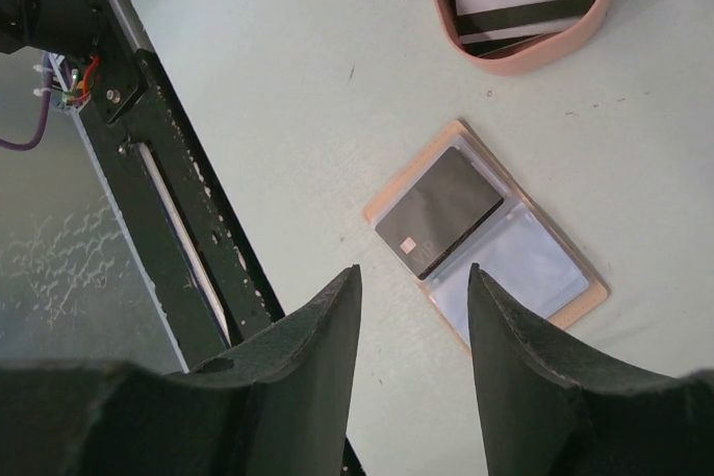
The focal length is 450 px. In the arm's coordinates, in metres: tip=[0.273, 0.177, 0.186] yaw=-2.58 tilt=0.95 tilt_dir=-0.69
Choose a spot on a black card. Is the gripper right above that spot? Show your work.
Black card: pixel (452, 199)
Spot straight below the gripper: (513, 249)
Error right in the picture ≈ -0.042 m
Error up in the picture ≈ 0.035 m
Picture right, in the arm's axes = (cos(yaw), sin(yaw)) = (cos(-2.58), sin(-2.58)) = (-0.846, -0.533)
Picture up, in the arm's axes = (-sin(yaw), cos(yaw)) = (0.533, -0.846)
Move = error right × picture right + error up × picture up = -0.042 × (-0.846, -0.533) + 0.035 × (0.533, -0.846) = (0.054, -0.007) m
Target = tip + move = (0.273, 0.177) + (0.054, -0.007) = (0.327, 0.170) m
Length of the move = √(0.054² + (-0.007)²) = 0.054 m
Lined up (within 0.02 m)? 0.054 ≥ 0.02, so no
